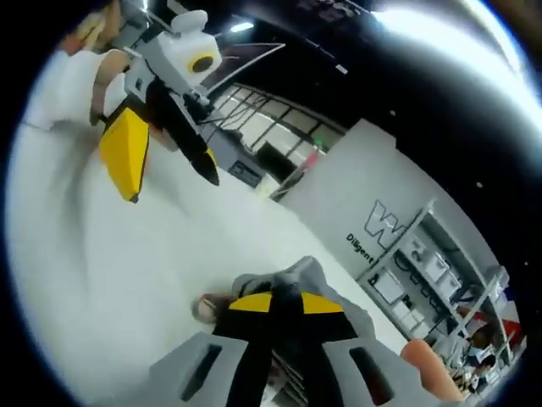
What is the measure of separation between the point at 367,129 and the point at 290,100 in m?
2.280

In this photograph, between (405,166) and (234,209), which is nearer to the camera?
(234,209)

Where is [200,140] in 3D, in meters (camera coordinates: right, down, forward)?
(-0.097, -0.086, 0.188)

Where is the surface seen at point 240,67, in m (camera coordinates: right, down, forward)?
(-0.093, -0.336, 0.309)

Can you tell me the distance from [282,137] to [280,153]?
54.9cm

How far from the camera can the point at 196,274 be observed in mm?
148

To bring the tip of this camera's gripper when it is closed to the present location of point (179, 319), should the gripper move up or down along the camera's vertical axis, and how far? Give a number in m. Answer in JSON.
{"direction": "down", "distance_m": 0.021}

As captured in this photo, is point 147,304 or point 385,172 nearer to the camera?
point 147,304

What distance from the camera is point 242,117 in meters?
4.592

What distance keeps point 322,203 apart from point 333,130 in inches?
74.52

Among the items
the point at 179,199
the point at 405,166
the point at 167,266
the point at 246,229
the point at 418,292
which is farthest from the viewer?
the point at 405,166

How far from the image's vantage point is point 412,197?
2.173 metres

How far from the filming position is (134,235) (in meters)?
0.115

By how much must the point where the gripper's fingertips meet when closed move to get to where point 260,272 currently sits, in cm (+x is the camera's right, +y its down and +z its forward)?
(-4.1, 3.1, 11.8)

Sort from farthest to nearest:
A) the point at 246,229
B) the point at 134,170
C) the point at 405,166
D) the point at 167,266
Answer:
1. the point at 405,166
2. the point at 246,229
3. the point at 167,266
4. the point at 134,170

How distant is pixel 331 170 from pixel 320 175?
7.59 inches

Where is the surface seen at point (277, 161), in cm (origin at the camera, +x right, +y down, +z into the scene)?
(-7.9, -106.3, 369.8)

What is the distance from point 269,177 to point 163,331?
617 millimetres

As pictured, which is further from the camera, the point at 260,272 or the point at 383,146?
the point at 383,146

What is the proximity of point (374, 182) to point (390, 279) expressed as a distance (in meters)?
1.431

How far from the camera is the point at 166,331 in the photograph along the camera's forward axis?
0.259ft

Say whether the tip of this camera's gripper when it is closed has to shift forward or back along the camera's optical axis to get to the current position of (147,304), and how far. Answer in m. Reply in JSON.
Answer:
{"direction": "back", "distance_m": 0.044}

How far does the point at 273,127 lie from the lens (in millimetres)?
4124

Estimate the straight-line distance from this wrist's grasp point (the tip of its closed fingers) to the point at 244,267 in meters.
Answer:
0.116

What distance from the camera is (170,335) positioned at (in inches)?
3.13

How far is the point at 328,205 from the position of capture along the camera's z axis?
2.648 meters

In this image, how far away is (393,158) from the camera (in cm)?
235.5
